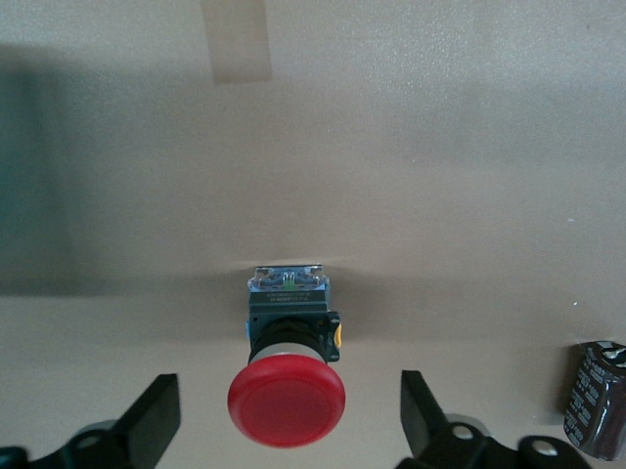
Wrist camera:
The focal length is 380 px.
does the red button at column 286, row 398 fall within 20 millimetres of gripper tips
no
